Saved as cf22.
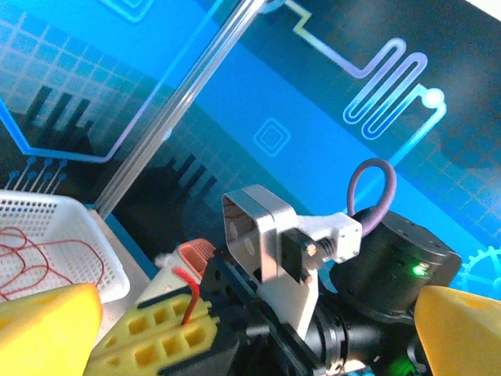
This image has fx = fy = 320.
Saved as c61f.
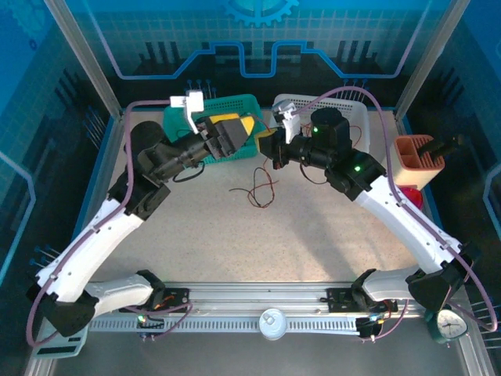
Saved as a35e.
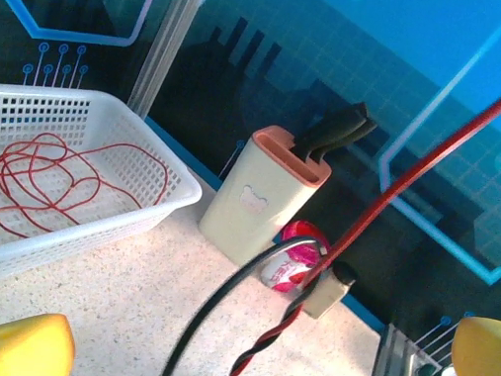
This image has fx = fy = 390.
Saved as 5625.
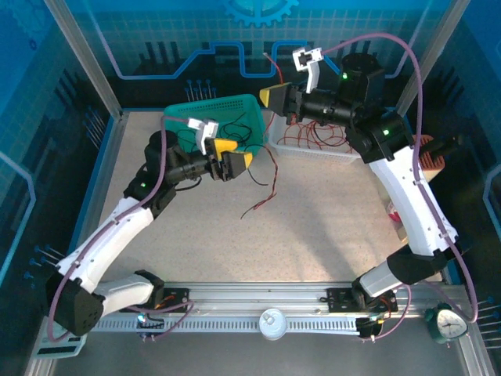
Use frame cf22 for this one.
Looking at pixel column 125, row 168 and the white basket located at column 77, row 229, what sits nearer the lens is the white basket located at column 77, row 229.
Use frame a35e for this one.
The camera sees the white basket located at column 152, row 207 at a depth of 493mm.
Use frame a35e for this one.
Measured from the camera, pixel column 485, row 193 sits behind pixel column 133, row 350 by 194mm.
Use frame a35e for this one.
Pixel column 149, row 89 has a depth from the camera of 864mm.
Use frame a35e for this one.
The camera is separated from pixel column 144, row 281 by 535mm.
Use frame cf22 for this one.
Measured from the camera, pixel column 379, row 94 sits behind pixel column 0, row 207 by 99mm.
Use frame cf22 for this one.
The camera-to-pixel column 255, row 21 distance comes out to 777mm.
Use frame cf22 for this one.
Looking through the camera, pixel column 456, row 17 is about 622mm away.
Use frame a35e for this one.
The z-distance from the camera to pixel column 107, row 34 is 701mm.
